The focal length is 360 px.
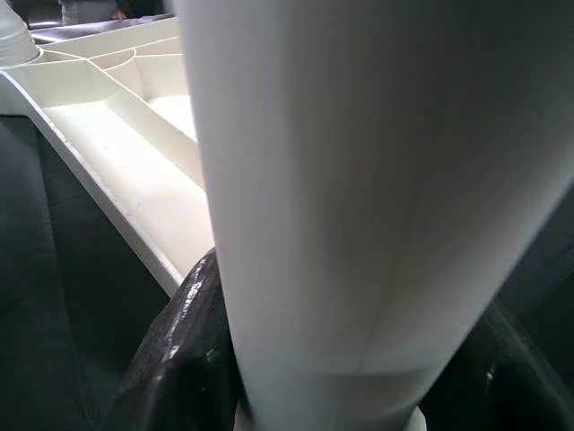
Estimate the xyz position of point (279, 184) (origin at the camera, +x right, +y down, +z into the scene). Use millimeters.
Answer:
(-1, -4, 53)

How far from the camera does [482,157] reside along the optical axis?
0.05m

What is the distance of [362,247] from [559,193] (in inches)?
1.14

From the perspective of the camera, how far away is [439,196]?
0.05m

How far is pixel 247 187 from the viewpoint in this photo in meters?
0.06

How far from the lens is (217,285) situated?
0.07m

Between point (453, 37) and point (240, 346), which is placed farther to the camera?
point (240, 346)

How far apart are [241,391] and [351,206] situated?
41 mm

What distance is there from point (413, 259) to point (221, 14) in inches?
1.69

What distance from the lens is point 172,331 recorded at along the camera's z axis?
0.195 feet

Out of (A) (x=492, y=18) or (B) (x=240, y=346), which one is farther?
(B) (x=240, y=346)

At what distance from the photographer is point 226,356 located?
0.198ft

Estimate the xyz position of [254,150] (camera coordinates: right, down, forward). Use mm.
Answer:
(-5, -9, 53)

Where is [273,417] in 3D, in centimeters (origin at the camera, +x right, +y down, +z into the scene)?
(-0.2, 3.6, 6.3)

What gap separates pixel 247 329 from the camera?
59 mm

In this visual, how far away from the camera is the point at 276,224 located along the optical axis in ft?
0.18

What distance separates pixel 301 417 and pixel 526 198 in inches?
1.91

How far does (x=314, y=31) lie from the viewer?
4.2 cm

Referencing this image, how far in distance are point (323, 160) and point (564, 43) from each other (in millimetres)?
29

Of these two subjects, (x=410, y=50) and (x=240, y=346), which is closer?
(x=410, y=50)
